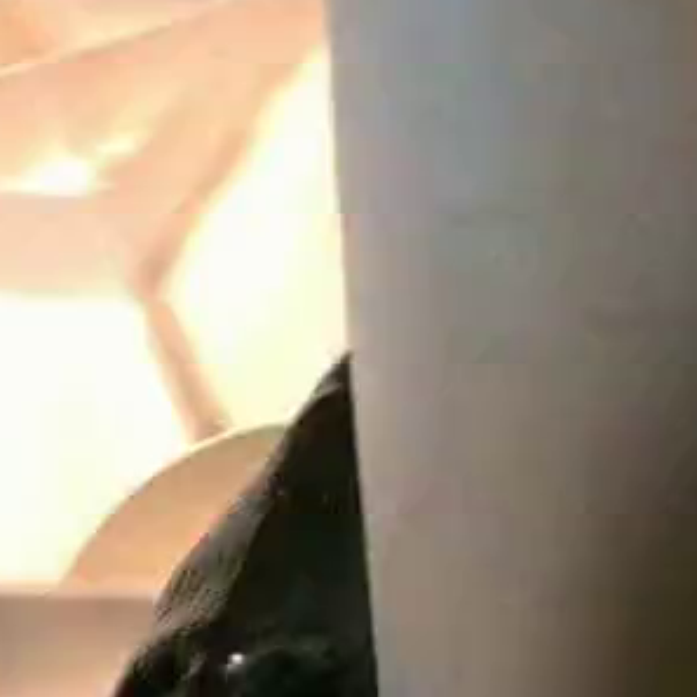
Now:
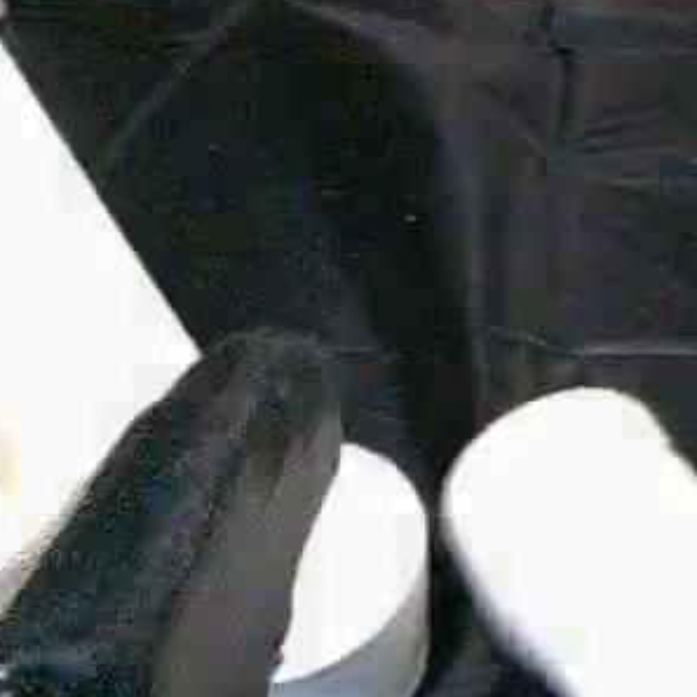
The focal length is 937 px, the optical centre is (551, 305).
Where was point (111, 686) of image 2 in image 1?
on the gripper
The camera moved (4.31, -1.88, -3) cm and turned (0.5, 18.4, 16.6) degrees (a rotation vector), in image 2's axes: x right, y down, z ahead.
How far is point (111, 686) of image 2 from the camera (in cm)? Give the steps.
In image 1: it moves with the camera, so can't triangulate
Depth ≈ 5.9 cm
